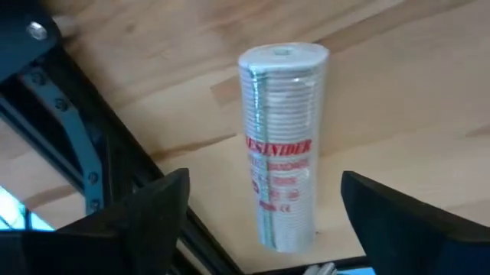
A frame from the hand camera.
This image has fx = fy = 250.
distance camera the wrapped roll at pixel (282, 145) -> 14.3 centimeters
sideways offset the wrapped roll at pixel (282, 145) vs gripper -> 1.1 centimeters right
